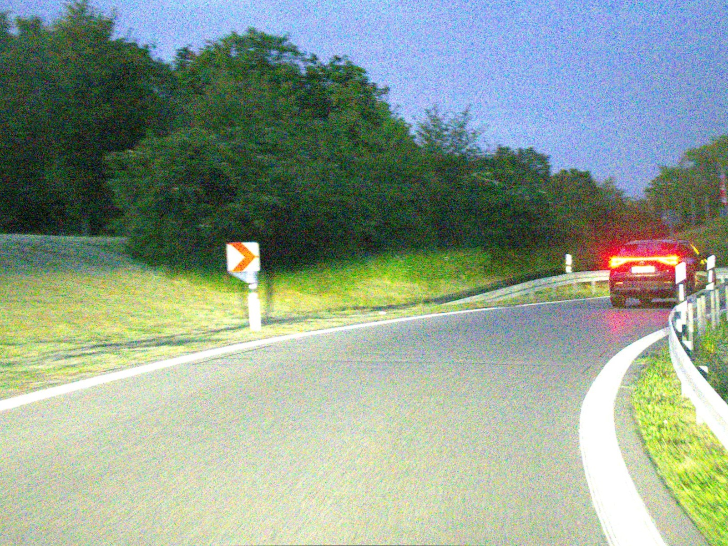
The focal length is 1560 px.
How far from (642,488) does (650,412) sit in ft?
16.3

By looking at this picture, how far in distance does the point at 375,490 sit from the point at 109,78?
37.0m

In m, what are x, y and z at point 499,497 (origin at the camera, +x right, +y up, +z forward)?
(0.86, -1.41, 9.87)

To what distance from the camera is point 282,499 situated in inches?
384

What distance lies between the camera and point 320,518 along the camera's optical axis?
895cm

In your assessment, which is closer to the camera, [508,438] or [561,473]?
[561,473]

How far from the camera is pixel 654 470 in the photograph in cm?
1126

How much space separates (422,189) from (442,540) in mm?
47429

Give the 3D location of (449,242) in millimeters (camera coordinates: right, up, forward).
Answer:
(2633, 925, 47816)

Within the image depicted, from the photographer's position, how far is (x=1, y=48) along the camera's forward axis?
40003 mm

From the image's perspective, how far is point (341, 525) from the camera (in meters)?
8.67

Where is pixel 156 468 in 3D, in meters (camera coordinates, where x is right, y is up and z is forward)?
(-1.46, -1.37, 10.95)

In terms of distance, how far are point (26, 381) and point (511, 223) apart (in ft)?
123

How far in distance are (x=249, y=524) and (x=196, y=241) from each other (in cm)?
2784

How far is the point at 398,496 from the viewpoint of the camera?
982 centimetres

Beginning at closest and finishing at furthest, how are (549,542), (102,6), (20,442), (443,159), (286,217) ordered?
(549,542)
(20,442)
(286,217)
(102,6)
(443,159)

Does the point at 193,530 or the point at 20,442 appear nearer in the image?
the point at 193,530

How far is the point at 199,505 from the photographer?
9.37 m

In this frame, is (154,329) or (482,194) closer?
(154,329)

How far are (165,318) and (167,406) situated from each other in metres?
15.4

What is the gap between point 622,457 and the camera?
469 inches

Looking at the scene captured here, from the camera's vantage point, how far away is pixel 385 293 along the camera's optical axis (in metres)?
43.6

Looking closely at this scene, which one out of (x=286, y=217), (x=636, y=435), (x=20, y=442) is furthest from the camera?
(x=286, y=217)
